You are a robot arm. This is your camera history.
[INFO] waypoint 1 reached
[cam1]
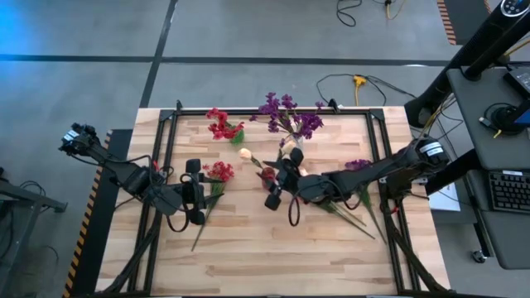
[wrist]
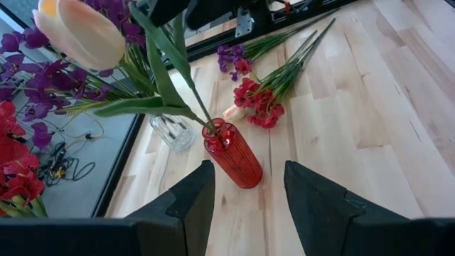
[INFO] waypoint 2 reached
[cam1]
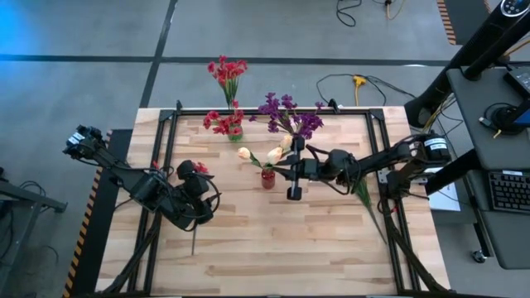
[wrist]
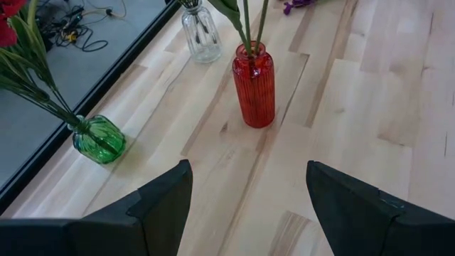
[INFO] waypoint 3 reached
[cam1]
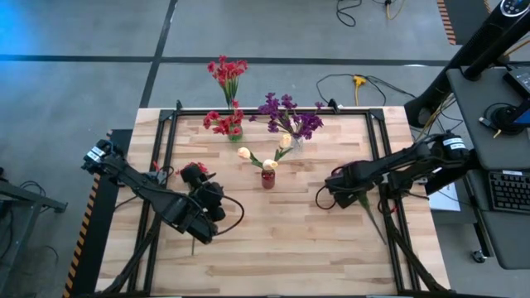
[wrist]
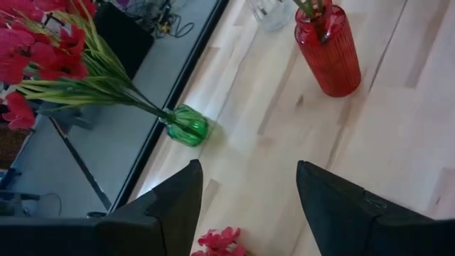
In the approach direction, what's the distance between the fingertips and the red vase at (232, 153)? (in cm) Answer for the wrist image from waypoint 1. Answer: ~18.8 centimetres.
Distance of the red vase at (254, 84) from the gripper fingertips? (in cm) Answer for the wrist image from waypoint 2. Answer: ~19.3 centimetres.
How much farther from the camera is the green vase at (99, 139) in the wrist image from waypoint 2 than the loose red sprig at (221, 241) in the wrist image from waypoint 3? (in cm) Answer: 5.1 centimetres.
